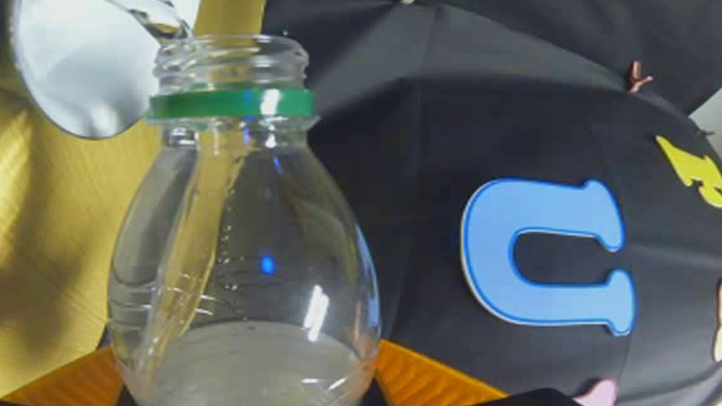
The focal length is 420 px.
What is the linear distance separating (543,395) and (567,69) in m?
0.681

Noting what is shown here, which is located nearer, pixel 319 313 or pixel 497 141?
pixel 319 313

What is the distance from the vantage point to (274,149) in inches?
3.15

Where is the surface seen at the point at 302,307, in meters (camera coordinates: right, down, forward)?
(-0.011, 0.025, 0.081)

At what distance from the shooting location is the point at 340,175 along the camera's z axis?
591 mm

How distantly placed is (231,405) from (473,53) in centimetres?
66.2

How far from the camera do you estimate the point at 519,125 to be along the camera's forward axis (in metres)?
0.586

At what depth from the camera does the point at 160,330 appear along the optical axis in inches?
2.90

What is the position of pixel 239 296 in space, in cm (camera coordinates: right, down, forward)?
(-2.4, 2.2, 7.6)

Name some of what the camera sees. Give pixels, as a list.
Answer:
- water bottle (244, 276)

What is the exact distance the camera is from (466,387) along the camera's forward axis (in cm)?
10.0

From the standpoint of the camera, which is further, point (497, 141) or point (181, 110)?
point (497, 141)

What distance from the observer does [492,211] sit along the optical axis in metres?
0.560

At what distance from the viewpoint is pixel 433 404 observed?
92 millimetres

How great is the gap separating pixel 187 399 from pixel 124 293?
32mm

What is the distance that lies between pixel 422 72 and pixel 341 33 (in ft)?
0.509

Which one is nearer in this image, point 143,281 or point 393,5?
point 143,281

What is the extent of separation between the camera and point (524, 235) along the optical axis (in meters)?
0.558
